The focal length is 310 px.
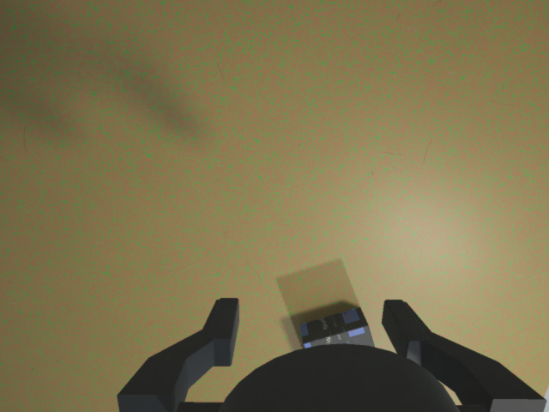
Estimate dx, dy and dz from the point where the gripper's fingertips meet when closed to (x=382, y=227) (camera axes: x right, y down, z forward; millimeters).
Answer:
(86, -34, 141)

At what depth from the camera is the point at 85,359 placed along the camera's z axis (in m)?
0.343

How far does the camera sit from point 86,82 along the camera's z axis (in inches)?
10.25

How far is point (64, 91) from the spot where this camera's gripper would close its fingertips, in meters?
0.268

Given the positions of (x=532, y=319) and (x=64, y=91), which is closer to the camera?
(x=64, y=91)

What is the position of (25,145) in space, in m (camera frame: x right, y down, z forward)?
(-0.221, -0.054, 0.275)

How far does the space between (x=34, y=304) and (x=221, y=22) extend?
13.06 inches

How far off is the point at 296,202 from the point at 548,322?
1.011 feet

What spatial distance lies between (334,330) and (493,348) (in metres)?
0.192

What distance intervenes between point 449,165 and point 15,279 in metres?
0.439

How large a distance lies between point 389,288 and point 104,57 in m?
0.339

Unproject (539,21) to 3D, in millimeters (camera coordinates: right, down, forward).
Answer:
(215, -149, 251)

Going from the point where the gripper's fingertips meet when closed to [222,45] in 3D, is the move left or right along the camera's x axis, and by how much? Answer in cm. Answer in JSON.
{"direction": "left", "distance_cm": 6.1}

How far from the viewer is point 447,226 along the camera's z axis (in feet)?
0.990

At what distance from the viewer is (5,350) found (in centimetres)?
33.8

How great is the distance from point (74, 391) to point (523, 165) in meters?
0.528

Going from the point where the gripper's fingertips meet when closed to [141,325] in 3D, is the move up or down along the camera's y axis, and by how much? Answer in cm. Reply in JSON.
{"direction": "down", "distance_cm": 7.4}

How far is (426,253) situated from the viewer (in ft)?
1.018

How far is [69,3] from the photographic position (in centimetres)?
24.4

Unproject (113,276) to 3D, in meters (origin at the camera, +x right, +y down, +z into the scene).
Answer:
(-0.163, 0.072, 0.314)

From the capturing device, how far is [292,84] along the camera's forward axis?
263 millimetres

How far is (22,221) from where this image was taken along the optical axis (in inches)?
11.64

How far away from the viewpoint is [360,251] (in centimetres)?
30.9

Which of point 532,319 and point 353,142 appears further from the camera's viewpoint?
point 532,319

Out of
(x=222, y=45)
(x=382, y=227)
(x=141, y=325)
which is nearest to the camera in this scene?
(x=222, y=45)

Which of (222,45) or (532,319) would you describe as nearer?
(222,45)

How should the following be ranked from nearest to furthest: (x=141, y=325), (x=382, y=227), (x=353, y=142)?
1. (x=353, y=142)
2. (x=382, y=227)
3. (x=141, y=325)
